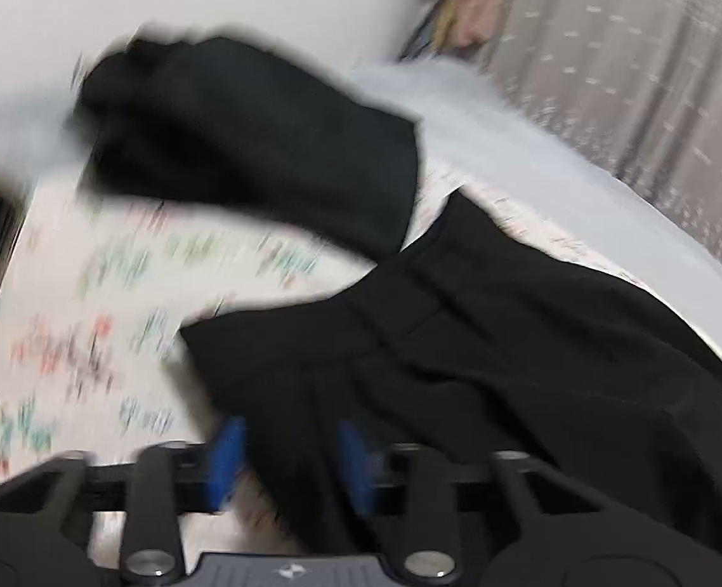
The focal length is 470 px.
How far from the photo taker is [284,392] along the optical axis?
7.87 inches

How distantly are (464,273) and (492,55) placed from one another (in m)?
2.09

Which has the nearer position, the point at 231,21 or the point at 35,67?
the point at 35,67

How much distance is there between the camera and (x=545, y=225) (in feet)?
1.80

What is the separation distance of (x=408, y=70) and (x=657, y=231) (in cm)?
66.5

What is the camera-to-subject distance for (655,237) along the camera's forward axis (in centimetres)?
80.2

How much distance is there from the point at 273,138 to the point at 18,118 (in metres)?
0.24

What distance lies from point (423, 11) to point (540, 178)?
174.0 cm

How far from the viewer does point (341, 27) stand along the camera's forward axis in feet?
5.36

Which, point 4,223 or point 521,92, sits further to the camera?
point 521,92

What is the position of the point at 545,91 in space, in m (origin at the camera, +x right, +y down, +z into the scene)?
(0.883, -0.935, 1.948)

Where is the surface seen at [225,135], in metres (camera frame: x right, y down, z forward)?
(-0.093, -0.113, 0.314)

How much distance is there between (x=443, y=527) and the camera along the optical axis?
0.07 m

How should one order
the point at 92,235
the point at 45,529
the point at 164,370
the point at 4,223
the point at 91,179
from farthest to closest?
the point at 91,179 > the point at 92,235 > the point at 164,370 > the point at 4,223 > the point at 45,529

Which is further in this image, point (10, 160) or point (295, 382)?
point (10, 160)

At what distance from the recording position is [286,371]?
0.21 metres

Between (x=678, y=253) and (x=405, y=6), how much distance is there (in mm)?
1700

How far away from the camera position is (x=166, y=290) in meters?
0.25

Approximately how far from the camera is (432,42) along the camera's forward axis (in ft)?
6.64

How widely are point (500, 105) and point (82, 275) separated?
3.801 ft

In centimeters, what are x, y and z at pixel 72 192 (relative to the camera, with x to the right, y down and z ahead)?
(-20.1, -7.5, 28.6)

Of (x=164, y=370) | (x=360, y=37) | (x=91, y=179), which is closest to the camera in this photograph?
(x=164, y=370)

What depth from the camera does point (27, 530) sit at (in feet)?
0.18
